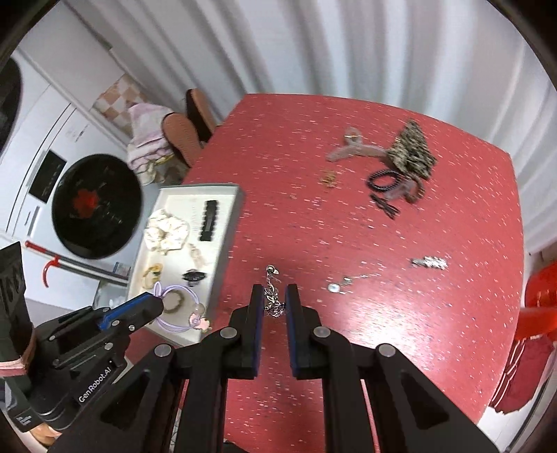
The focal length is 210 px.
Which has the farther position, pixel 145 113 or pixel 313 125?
pixel 145 113

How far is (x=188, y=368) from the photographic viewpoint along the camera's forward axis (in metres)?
0.062

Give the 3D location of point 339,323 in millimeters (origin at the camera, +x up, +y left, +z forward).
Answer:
(-121, -93, 276)

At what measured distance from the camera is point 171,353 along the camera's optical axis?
6.2 centimetres

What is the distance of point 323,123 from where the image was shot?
41.1 centimetres

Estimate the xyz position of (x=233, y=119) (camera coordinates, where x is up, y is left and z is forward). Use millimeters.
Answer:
(310, 102, 499)

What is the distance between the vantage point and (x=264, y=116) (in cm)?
47.1

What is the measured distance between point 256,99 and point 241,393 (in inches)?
26.55

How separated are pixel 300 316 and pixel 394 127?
452 mm

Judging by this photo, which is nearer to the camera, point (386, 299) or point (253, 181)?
point (386, 299)

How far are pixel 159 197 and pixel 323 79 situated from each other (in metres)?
0.541

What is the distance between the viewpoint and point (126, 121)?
70.8cm

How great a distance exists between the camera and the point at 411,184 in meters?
0.287

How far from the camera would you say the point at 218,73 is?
0.580 m

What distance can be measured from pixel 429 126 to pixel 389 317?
411mm

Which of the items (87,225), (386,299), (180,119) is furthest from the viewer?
(87,225)

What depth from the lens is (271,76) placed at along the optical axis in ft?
1.637

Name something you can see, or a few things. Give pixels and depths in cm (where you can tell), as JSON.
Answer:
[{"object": "tray", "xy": [222, 237], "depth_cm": 34.1}, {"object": "purple hair tie", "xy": [177, 307]}, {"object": "silver chain", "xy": [272, 296]}, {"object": "red table", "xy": [348, 227], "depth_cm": 32.1}]
